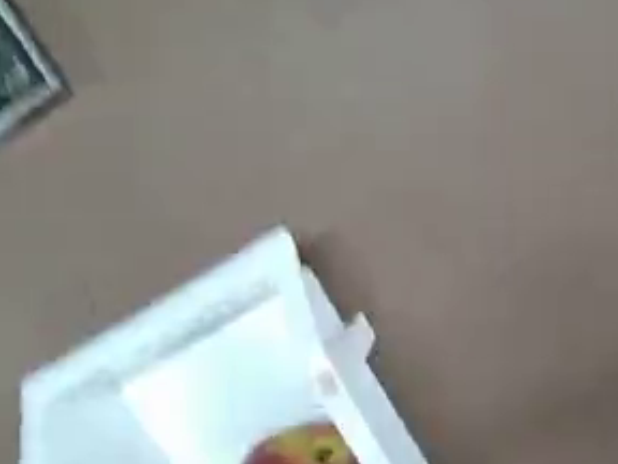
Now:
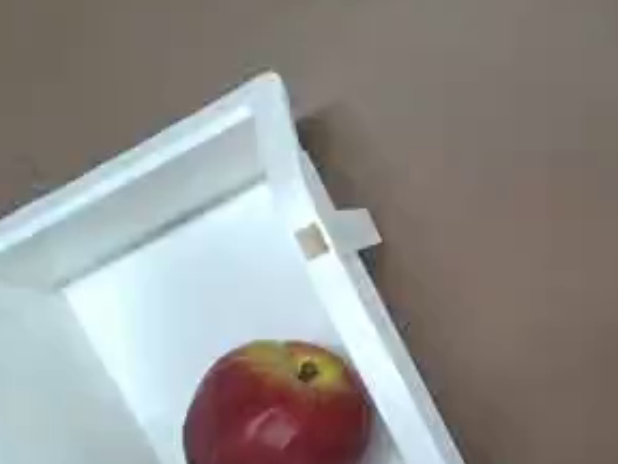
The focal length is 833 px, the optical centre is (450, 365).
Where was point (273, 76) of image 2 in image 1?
[283, 234]
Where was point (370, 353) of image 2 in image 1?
[368, 450]
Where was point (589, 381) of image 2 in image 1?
[550, 435]
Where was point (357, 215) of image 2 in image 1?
[358, 329]
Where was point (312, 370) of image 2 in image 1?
[327, 452]
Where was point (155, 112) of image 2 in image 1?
[183, 242]
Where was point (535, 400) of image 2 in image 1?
[507, 453]
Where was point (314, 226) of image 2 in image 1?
[327, 372]
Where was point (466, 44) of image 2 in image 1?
[433, 174]
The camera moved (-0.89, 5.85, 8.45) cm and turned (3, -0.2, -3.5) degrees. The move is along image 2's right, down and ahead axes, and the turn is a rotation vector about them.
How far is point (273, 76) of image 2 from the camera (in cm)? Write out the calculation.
Match in image 1: (283, 234)
Lens distortion: small
Corrected for the turn = (283, 234) rotated by (-3, 0.2, 3.5) degrees = (294, 269)
Shift in y = 269 − 76 = 193 px
Pixels from centre = 269 − 365 = -96 px
Depth = (focal length × move down − pixels from centre × move ahead) ÷ shift = (833 × 5.85 − (-96) × 8.45) ÷ 193 = (4873.05 − (-811.2)) ÷ 193 = 5684.25 ÷ 193 = 29.5 cm
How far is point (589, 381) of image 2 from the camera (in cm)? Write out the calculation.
Match in image 1: (550, 435)
Lens distortion: small
Corrected for the turn = (550, 435) rotated by (-3, 0.2, 3.5) degrees = (548, 485)
Shift in y = 485 − 381 = 104 px
Pixels from centre = 485 − 365 = 120 px
Depth = (focal length × move down − pixels from centre × move ahead) ÷ shift = (833 × 5.85 − 120 × 8.45) ÷ 104 = (4873.05 − 1014) ÷ 104 = 3859.05 ÷ 104 = 37.1 cm
